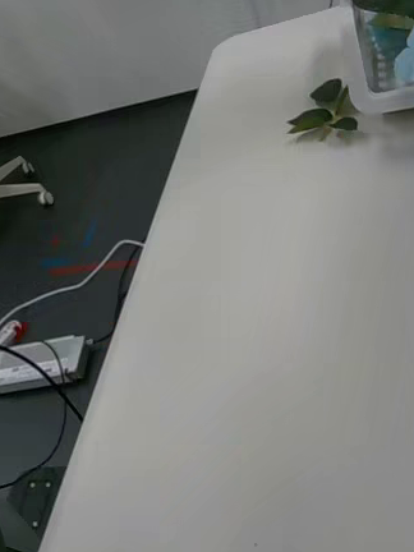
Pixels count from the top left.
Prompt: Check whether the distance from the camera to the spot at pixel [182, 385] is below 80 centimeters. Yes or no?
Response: Yes.

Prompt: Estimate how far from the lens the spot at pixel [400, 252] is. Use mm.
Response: About 441 millimeters.

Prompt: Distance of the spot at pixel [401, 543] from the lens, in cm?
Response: About 28.8 centimeters.

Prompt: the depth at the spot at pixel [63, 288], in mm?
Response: About 1816 millimeters.

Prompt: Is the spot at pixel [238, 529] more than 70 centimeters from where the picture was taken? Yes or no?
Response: No.

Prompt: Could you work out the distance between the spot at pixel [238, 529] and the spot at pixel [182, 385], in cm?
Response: About 12.9 centimeters.

